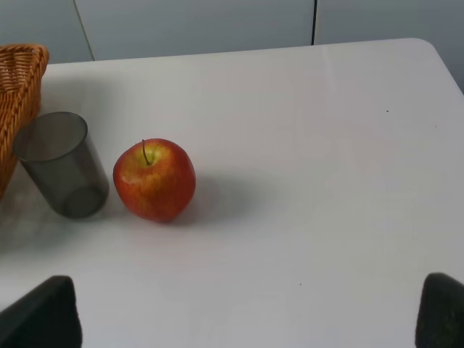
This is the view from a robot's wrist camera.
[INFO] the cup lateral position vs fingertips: 17.7 centimetres left
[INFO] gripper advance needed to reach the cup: 31.3 centimetres
